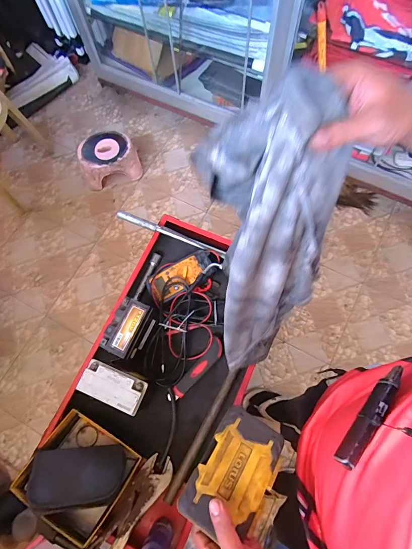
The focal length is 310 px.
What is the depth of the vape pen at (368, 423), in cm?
31.3
